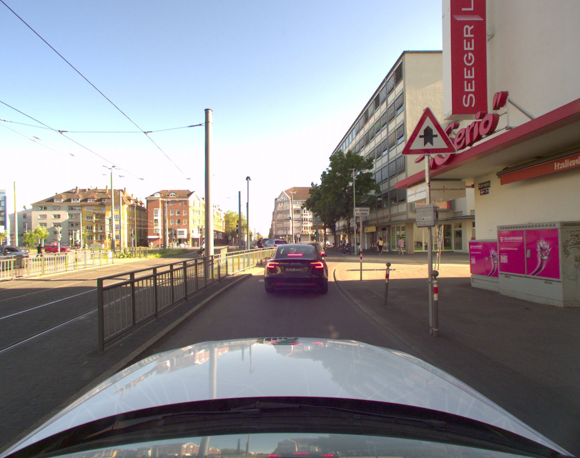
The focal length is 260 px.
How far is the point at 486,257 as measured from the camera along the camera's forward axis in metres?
7.48

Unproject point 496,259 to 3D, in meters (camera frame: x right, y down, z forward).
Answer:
(5.35, 0.80, 7.08)

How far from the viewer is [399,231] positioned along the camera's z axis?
97.7ft

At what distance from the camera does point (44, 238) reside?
65630 millimetres

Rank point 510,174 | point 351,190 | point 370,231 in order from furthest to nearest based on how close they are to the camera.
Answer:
point 370,231
point 351,190
point 510,174

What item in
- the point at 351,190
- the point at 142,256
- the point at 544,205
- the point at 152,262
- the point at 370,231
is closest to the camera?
the point at 544,205

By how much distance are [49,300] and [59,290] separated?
150 centimetres

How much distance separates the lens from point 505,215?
7.37 meters

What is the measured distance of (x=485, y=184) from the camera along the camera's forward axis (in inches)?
314

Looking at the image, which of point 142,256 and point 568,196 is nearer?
point 568,196

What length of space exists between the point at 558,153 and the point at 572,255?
2102 mm

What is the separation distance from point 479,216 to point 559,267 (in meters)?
2.86

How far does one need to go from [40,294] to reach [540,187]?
1309 centimetres

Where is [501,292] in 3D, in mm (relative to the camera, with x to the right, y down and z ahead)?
(5307, 1614, 6832)

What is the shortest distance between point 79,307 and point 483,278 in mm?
10407

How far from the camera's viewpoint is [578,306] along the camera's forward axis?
551 centimetres

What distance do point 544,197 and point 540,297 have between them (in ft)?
7.46

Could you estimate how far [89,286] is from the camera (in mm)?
7942

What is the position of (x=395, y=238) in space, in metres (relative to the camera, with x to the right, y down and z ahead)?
(11.34, 1.06, 28.86)

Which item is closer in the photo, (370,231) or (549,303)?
(549,303)

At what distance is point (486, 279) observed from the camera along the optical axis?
24.6ft

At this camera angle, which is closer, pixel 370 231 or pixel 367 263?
pixel 367 263

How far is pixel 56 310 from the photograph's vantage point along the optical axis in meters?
5.17
